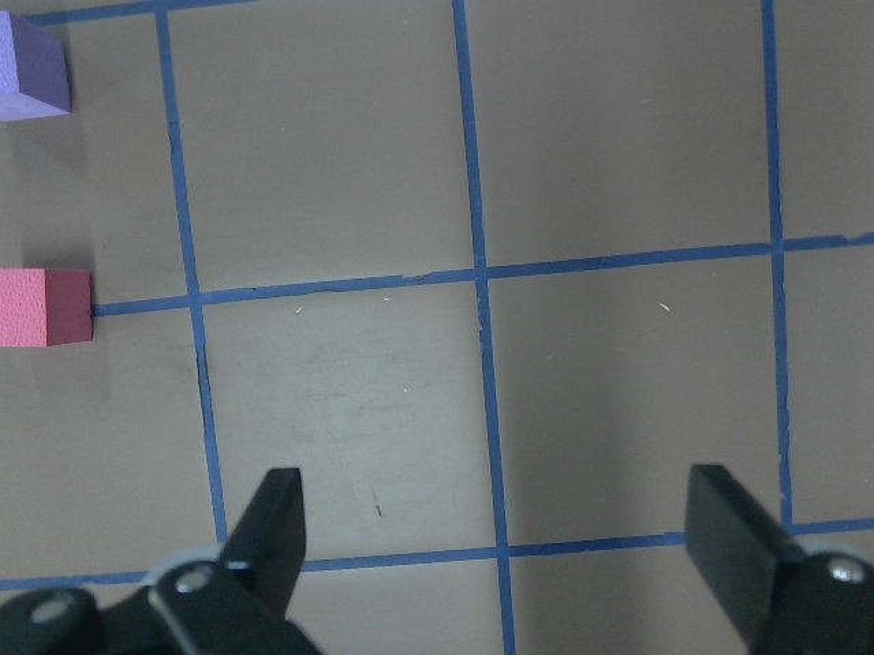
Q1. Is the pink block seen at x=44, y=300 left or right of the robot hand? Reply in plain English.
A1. In this image, the pink block seen at x=44, y=300 sits on the gripper's left.

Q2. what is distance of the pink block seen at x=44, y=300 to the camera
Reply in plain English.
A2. In this image, the depth of the pink block seen at x=44, y=300 is roughly 0.475 m.

